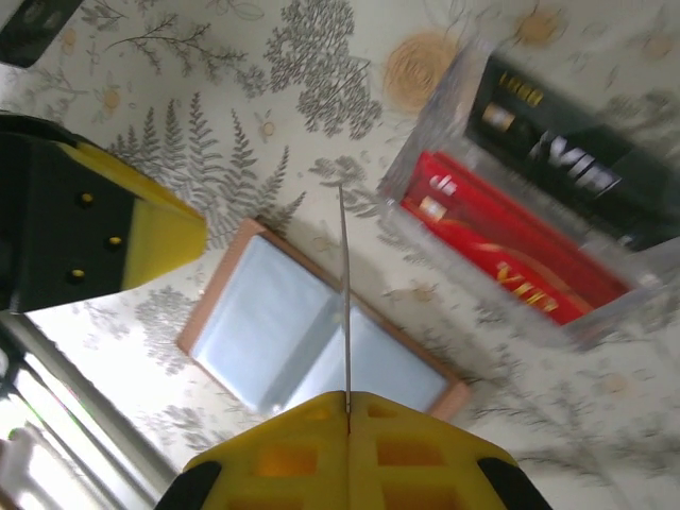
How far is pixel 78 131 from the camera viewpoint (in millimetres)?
295

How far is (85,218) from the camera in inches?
5.59

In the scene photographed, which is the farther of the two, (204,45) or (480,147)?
(204,45)

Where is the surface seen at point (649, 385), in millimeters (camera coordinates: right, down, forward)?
(139, 59, 186)

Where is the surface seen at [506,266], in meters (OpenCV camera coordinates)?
(0.069, 0.005, 0.176)

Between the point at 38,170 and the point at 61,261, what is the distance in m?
0.031

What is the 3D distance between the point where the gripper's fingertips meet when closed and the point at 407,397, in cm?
13.5

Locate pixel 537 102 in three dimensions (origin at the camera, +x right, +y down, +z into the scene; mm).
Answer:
(65, -51, 137)

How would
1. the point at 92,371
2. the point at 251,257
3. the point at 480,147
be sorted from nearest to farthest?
1. the point at 480,147
2. the point at 251,257
3. the point at 92,371

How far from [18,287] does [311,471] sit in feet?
0.421

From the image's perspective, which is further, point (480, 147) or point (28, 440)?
point (28, 440)

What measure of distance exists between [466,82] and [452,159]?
0.105ft

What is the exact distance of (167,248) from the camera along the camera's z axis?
165mm

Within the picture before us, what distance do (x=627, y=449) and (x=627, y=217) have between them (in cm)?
11.8

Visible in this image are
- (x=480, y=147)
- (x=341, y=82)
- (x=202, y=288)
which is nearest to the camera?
(x=480, y=147)

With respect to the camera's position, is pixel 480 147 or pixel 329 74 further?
pixel 329 74

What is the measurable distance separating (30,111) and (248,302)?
23.5cm

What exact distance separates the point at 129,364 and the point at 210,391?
0.241 feet

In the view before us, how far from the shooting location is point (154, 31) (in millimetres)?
262

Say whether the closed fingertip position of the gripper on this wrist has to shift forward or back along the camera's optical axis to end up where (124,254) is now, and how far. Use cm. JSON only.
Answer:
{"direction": "forward", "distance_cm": 5.8}

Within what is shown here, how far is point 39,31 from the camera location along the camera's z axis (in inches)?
5.38

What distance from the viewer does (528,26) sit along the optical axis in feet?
0.616

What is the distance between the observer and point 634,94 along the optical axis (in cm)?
17.6

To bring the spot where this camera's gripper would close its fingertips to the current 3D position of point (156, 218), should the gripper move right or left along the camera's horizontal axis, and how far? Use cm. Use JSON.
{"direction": "left", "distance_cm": 7.1}

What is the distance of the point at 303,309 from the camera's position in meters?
0.233

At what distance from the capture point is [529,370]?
0.204 metres

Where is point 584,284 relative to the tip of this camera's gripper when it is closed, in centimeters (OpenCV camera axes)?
(8.9, -2.5, 6.0)
